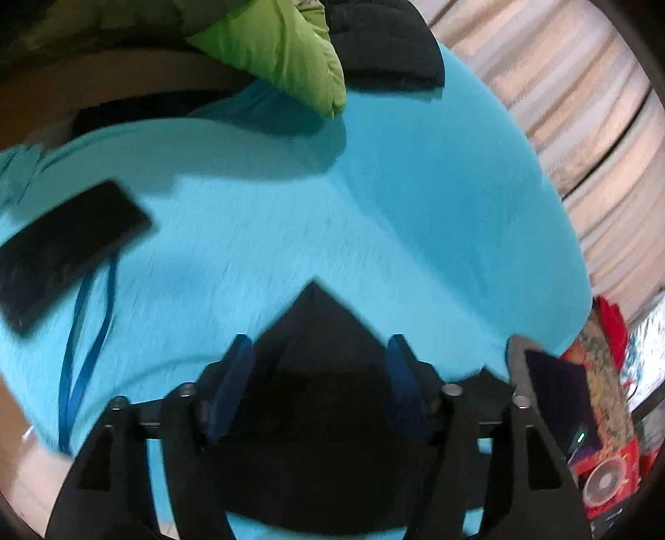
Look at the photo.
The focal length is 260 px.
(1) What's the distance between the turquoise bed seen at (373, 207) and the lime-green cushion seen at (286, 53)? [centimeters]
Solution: 37.6 cm
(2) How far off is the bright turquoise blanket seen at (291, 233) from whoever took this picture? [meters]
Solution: 0.318 m
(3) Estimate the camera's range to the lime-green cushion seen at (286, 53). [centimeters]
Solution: 25.4 cm
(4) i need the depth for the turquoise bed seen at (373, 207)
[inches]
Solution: 22.0 in
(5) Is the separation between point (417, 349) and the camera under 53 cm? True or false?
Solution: True
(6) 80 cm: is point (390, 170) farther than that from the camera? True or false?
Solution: False
